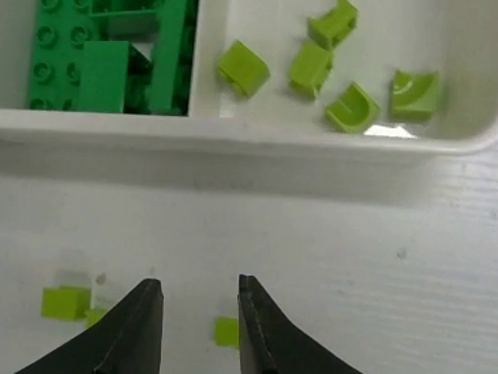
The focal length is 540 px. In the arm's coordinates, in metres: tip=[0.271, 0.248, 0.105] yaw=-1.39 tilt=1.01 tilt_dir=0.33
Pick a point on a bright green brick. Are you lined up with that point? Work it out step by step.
Bright green brick: at (66, 303)
Going straight down, the gripper lands at: (250, 287)
Gap right in the picture ~ -0.080 m
Gap up in the picture ~ -0.007 m
Picture right, in the arm's axes = (cos(yaw), sin(yaw)) = (cos(-1.39), sin(-1.39)) = (0.180, -0.984)
Picture up, in the arm's axes = (-sin(yaw), cos(yaw)) = (0.984, 0.180)
Move = gap right * picture right + gap up * picture up = -0.080 * (0.180, -0.984) + (-0.007) * (0.984, 0.180) = (-0.021, 0.077) m
Goal = tip + move = (0.271, 0.248) + (-0.021, 0.077) = (0.250, 0.325) m
Distance to move = sqrt((-0.021)**2 + 0.077**2) = 0.080 m
Lined up (within 0.02 m)? 0.080 >= 0.02, so no
